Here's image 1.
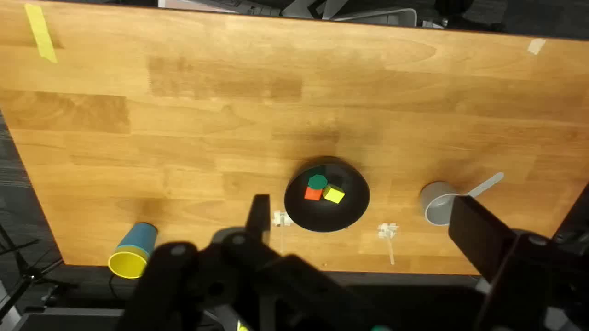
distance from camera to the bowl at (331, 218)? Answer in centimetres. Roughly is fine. 75
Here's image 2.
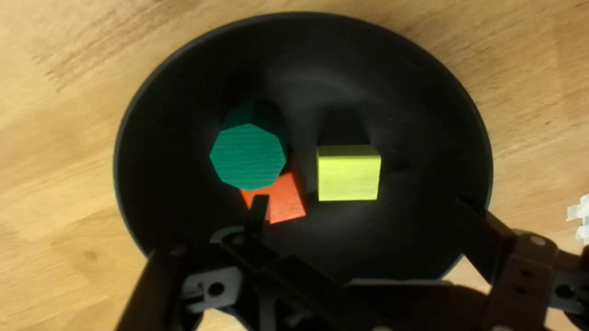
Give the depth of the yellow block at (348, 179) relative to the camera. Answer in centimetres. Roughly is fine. 19
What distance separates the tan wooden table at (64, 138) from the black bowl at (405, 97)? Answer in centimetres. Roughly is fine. 21
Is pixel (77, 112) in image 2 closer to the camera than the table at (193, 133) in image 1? yes
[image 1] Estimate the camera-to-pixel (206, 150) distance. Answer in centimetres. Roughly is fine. 68
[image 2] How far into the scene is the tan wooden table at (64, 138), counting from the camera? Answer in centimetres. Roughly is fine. 22
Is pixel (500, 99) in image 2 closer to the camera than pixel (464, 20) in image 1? yes
